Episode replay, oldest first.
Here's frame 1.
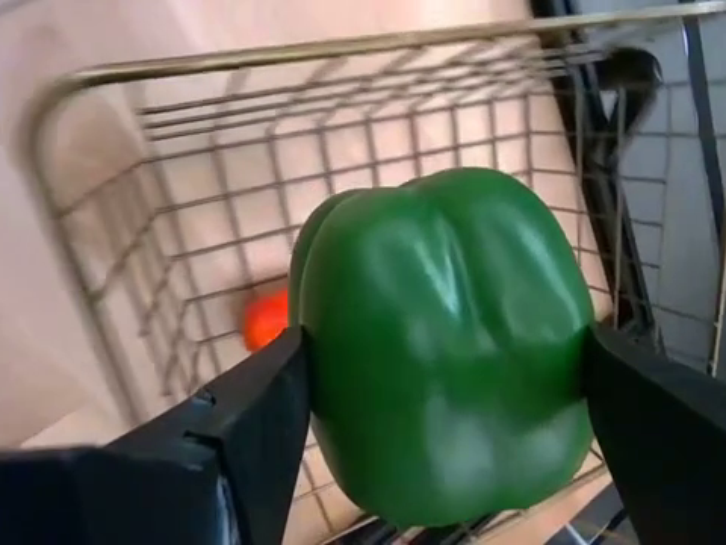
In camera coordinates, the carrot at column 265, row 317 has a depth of 25 cm.
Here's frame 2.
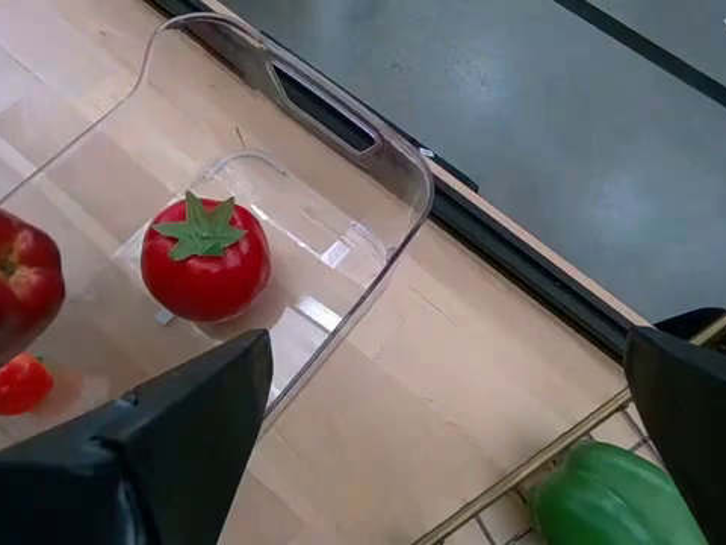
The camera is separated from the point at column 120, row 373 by 31 cm.
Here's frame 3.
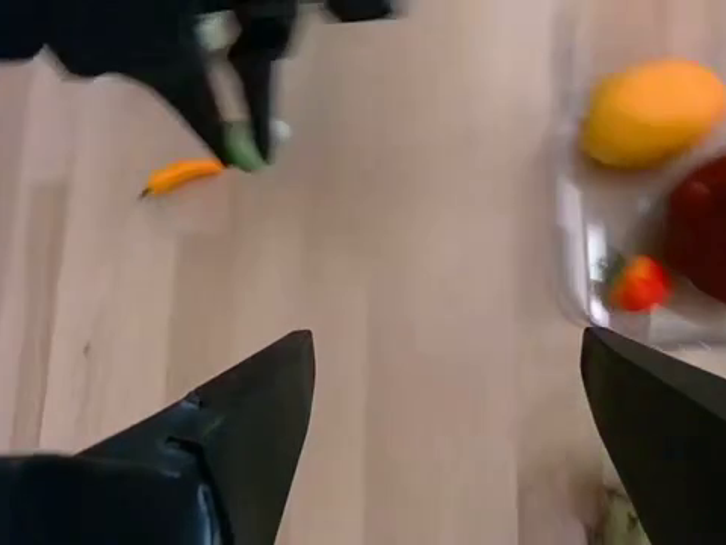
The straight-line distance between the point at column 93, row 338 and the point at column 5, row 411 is 9 cm.
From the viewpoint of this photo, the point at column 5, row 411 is 37 cm away.
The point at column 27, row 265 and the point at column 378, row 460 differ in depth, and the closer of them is the point at column 378, row 460.
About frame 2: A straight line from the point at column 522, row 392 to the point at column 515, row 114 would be 127 cm long.
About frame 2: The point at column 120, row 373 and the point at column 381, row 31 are 145 cm apart.
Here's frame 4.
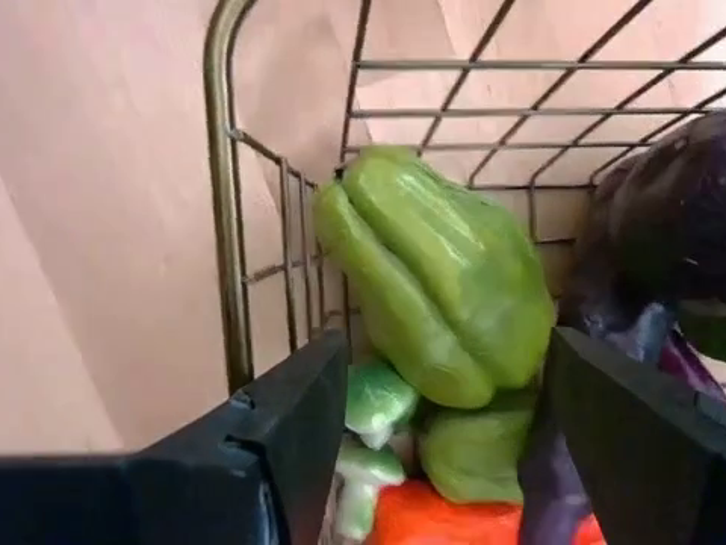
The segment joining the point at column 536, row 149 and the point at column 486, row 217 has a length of 8 cm.
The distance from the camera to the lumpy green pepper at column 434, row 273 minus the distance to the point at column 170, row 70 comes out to -5 cm.
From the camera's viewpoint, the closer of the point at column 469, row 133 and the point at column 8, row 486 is the point at column 8, row 486.
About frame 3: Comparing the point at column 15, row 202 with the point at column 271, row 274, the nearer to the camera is the point at column 271, row 274.
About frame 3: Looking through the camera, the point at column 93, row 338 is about 36 cm away.
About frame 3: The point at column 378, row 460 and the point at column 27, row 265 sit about 30 cm from each other.
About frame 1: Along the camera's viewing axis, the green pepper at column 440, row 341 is 9 cm out.
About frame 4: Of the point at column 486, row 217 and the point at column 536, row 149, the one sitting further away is the point at column 536, row 149.
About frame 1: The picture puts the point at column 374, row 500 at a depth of 10 cm.
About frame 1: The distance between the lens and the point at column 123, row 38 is 23 cm.
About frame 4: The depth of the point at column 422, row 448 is 19 cm.
